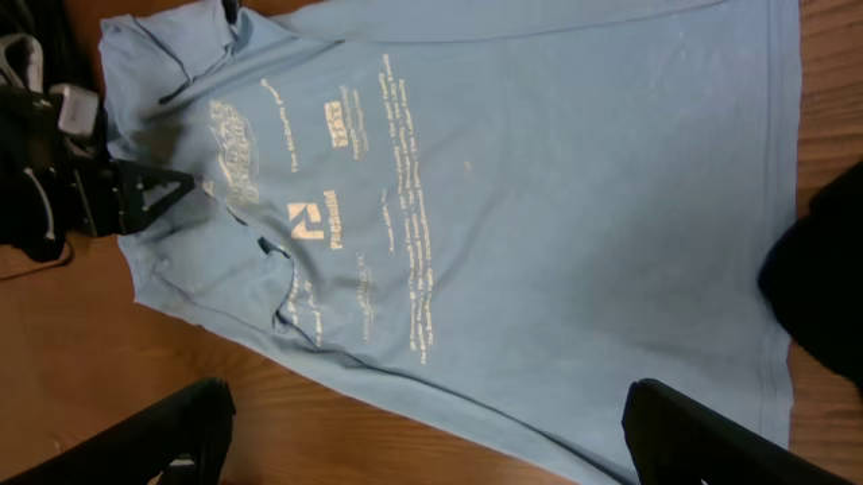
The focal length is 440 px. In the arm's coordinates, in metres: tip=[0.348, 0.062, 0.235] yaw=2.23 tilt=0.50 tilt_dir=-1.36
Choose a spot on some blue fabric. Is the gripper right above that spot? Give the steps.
Blue fabric: at (504, 173)
Going straight down, the gripper lands at: (582, 224)
Error right in the image ≈ -0.058 m
Error up in the image ≈ 0.033 m
Image right, in the arm's axes = (cos(yaw), sin(yaw)) = (cos(2.23), sin(2.23)) = (-0.612, 0.790)
Image up, in the arm's axes = (-sin(yaw), cos(yaw)) = (-0.790, -0.612)
Move = error right · image right + error up · image up = -0.058 · (-0.612, 0.790) + 0.033 · (-0.790, -0.612) = (0.009, -0.066) m
Goal = tip + move = (0.348, 0.062) + (0.009, -0.066) = (0.357, -0.004) m
Length of the move = √(0.009² + (-0.066)²) = 0.067 m
Lined up (within 0.02 m)? 0.067 ≥ 0.02, so no
